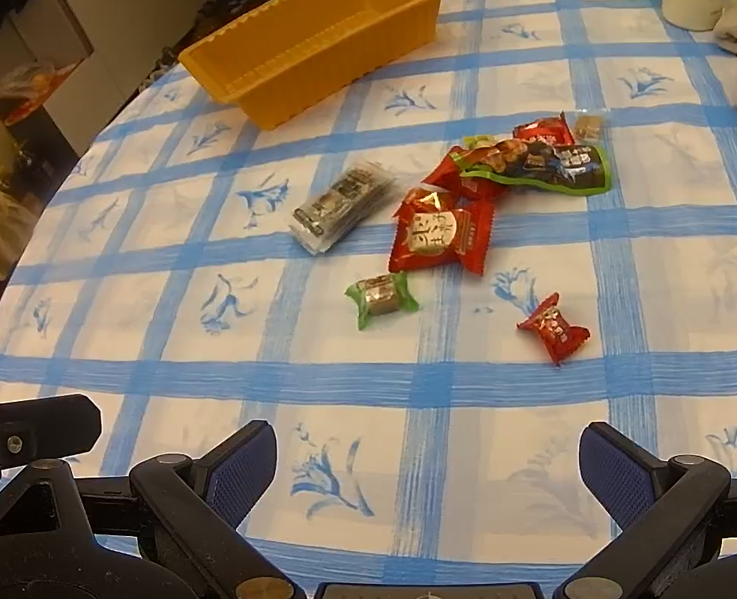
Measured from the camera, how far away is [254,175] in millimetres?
503

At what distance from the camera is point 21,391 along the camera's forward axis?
0.438 m

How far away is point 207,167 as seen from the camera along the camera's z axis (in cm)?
54.0

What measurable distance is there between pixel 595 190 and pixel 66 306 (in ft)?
1.557

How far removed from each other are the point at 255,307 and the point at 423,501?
0.191 metres

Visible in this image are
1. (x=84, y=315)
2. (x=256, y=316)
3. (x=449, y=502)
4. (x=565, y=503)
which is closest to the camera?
(x=565, y=503)

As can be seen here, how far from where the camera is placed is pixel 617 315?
309 millimetres

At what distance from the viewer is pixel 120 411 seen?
0.386 meters

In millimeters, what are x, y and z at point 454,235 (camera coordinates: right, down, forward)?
(54, -40, 348)

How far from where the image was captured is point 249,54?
2.085 feet

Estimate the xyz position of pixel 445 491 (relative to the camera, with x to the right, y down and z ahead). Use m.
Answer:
(0.039, 0.101, 0.282)

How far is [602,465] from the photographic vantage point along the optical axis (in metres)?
0.110

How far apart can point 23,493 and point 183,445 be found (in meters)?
0.293

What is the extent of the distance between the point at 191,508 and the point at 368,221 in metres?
0.355

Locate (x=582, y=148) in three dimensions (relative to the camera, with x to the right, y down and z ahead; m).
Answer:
(0.154, -0.111, 0.379)

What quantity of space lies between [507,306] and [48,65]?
2584mm

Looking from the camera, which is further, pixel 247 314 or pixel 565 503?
pixel 247 314

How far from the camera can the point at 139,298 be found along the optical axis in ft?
1.488

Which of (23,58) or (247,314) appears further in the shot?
(23,58)

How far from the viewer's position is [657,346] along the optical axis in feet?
0.947

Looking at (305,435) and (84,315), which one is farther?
(84,315)

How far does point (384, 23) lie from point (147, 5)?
250.0cm

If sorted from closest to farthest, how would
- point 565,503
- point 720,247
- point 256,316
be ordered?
point 565,503, point 720,247, point 256,316
